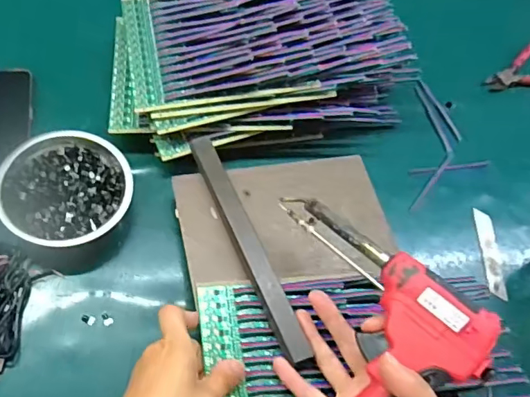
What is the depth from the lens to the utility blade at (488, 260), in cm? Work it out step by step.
Edge pixels: (481, 210), (500, 298)
Real size parallel to the image plane ≈ 9.4 cm
Size in the image = √((500 − 481)² + (298 − 210)²) = 90 px
Focal length ≈ 500 px
Depth = focal length × real size ÷ size in the image = 500 × 9.4 ÷ 90 = 52.2 cm
